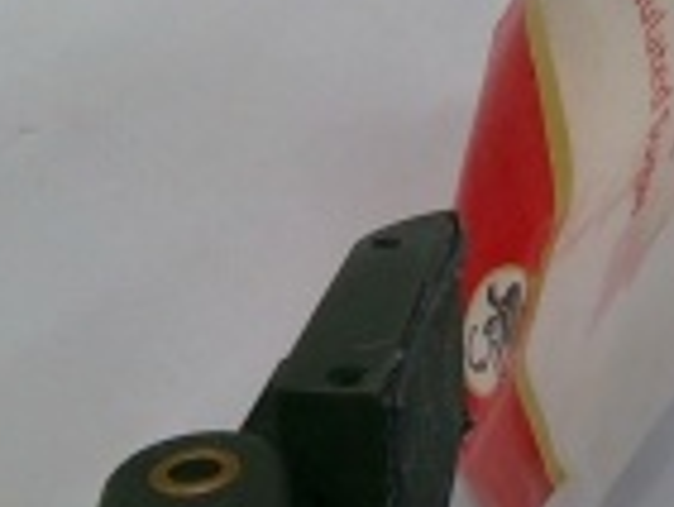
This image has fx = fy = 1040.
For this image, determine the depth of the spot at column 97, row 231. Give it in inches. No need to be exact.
9 inches
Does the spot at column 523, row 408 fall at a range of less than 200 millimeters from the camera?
yes
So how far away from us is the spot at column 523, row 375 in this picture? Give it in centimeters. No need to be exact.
14 centimeters
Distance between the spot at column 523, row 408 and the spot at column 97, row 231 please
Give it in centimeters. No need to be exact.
11 centimeters
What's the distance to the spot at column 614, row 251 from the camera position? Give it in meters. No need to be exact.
0.13 meters
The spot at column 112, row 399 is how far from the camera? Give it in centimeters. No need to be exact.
21 centimeters
